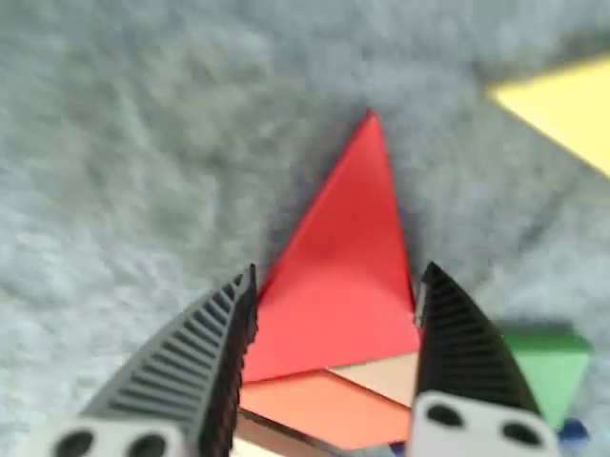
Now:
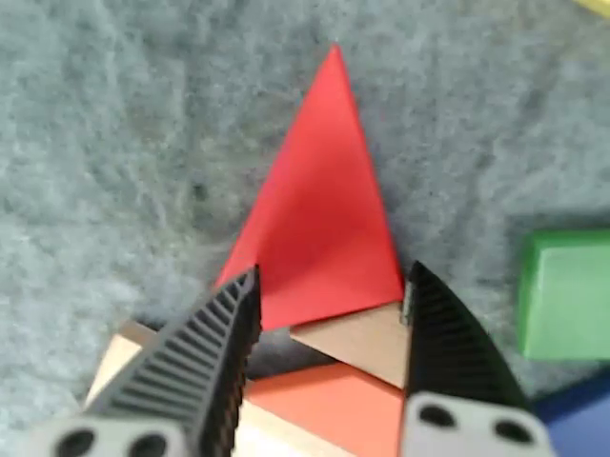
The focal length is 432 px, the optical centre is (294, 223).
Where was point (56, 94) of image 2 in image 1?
[75, 194]
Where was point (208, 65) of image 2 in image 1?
[243, 182]
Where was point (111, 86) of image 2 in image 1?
[136, 191]
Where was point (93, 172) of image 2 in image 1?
[109, 266]
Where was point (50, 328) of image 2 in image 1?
[49, 395]
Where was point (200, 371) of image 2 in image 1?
on the gripper
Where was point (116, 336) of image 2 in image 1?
hidden
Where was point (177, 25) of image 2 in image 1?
[214, 140]
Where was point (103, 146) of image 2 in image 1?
[122, 243]
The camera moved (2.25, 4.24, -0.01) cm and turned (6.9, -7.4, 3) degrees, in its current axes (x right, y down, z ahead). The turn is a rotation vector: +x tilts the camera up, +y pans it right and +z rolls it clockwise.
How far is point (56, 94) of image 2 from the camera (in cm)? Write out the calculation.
Match in image 1: (75, 194)
Lens distortion: small
Corrected for the turn = (75, 194) rotated by (-6.9, 7.4, -3) degrees = (141, 256)
Parallax in y = 256 - 94 = 162 px
Pixels from centre = 256 - 223 = 33 px
Depth = (focal length * move down - pixels from centre * move ahead) / parallax = (432 * 4.24 - 33 * (-0.01)) / 162 = (1831.68 - (-0.33)) / 162 = 1832.01 / 162 = 11.3 cm
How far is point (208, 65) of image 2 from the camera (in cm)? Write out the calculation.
Match in image 1: (243, 182)
Lens distortion: small
Corrected for the turn = (243, 182) rotated by (-6.9, 7.4, -3) degrees = (298, 236)
Parallax in y = 236 - 65 = 171 px
Pixels from centre = 236 - 223 = 13 px
Depth = (focal length * move down - pixels from centre * move ahead) / parallax = (432 * 4.24 - 13 * (-0.01)) / 171 = (1831.68 - (-0.13)) / 171 = 1831.81 / 171 = 10.7 cm
